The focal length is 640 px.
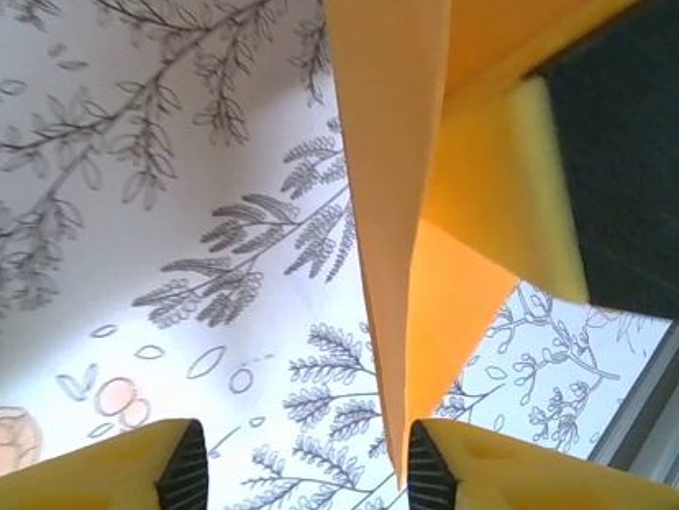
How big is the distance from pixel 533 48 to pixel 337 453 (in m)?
0.127

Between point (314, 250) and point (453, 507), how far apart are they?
10.9 centimetres

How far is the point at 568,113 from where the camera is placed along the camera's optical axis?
81 millimetres

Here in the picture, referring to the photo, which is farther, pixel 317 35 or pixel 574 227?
pixel 317 35

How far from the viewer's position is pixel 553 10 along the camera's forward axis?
0.314ft

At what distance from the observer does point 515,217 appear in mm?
92

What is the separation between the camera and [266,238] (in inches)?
6.53

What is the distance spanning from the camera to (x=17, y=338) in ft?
0.420

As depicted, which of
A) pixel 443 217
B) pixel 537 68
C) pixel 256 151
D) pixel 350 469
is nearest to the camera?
pixel 537 68

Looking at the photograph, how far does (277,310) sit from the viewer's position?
16.9cm

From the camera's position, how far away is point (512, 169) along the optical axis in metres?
0.088

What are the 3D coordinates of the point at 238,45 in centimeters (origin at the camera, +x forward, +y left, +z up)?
(15.9, 2.6, 5.4)

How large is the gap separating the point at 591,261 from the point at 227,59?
0.105 m

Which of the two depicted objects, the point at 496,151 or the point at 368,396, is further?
the point at 368,396

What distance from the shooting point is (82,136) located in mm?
135

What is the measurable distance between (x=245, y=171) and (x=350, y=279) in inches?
1.78

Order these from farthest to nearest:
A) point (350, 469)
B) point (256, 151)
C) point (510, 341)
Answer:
point (510, 341) > point (350, 469) > point (256, 151)

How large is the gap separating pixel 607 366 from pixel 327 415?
0.145 meters

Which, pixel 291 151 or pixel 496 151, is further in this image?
pixel 291 151

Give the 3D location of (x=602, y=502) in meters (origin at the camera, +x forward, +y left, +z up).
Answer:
(0.071, -0.028, -0.026)

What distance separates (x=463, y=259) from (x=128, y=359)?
0.257 feet

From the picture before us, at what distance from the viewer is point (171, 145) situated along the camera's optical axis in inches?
5.84

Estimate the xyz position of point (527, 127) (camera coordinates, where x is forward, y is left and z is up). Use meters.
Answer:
(0.083, -0.024, 0.017)
